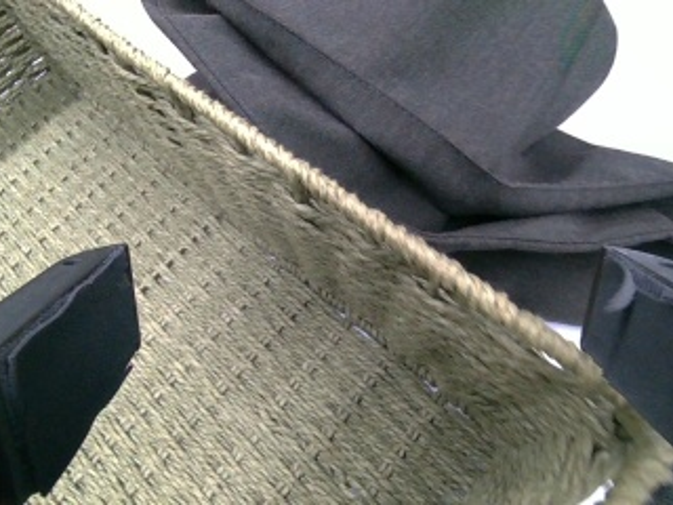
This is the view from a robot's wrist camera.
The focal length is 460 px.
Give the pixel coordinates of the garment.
470,104

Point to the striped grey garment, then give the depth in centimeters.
I can't spot any striped grey garment.

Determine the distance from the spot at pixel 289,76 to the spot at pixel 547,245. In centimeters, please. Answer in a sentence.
I get 11.6 centimetres.

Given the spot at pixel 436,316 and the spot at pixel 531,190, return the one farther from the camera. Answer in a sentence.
My answer is the spot at pixel 531,190.

